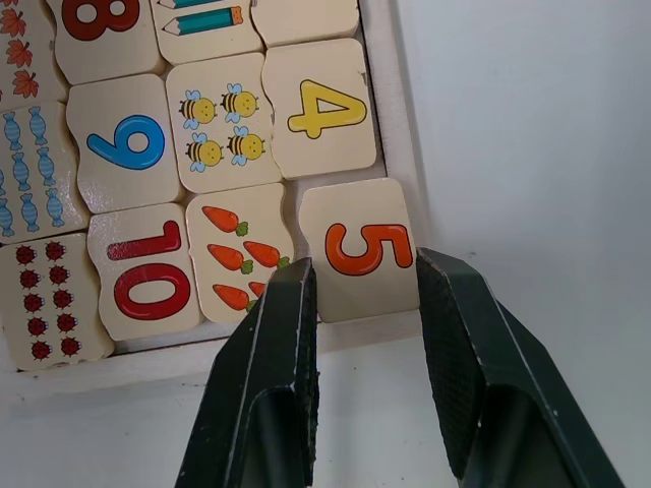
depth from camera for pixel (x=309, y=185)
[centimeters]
11.3

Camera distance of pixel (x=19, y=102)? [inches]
4.4

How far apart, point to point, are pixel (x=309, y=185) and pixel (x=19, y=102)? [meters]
0.089

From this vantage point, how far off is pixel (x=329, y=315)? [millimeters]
103

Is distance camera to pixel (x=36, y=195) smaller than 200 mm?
yep

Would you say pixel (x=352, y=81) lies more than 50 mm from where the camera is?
yep

